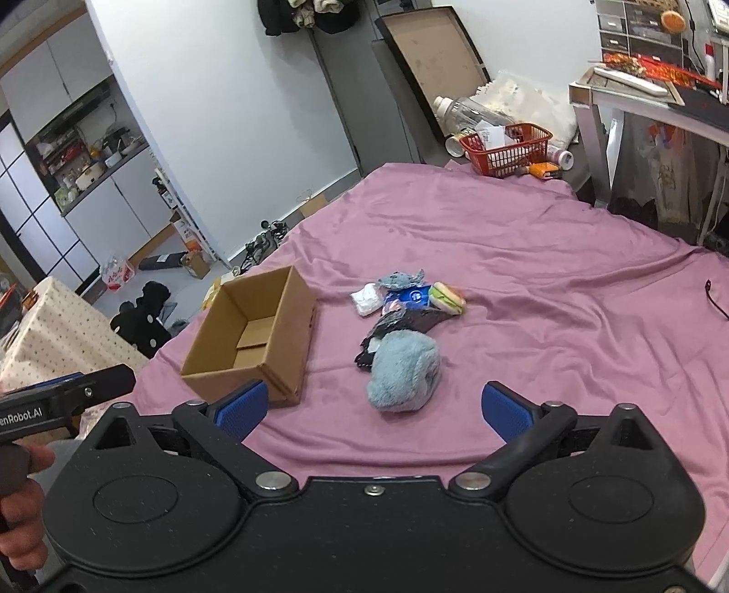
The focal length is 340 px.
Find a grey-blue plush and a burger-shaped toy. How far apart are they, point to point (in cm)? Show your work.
Grey-blue plush: pixel (399, 278), depth ≈ 49.4 cm
Burger-shaped toy: pixel (449, 297), depth ≈ 42.8 cm
Gap across the image ≈ 6.6 cm
Depth gap = 49.4 − 42.8 = 6.6 cm
Total distance = √(gap across the image² + depth gap²) = √(6.6² + 6.6²) = 9.3 cm
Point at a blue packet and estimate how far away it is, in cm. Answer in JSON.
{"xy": [413, 297], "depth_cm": 47.6}
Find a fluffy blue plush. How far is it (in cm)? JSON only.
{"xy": [403, 370], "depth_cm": 34.6}
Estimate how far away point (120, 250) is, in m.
2.057
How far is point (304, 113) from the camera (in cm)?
151.4
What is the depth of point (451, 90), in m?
0.872
